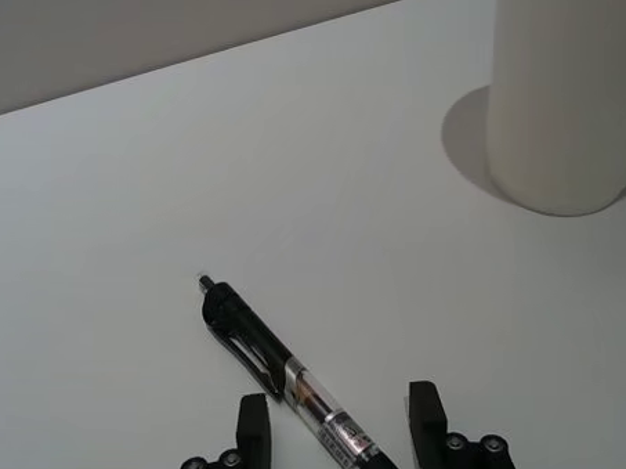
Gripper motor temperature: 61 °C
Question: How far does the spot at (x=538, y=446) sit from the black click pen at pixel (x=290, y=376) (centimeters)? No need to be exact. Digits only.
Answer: 8

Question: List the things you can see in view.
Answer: pen, white cylindrical object, gripper fingers, white surface

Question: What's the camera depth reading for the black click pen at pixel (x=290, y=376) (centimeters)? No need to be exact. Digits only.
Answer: 18

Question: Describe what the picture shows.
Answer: A pen lies on a white surface near the black fingers of a gripper, with a pale cylindrical object standing at the upper right.

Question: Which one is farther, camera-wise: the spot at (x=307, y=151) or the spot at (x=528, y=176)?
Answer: spot at (x=307, y=151)

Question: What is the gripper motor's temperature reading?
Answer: 61 °C

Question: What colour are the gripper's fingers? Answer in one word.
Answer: Black

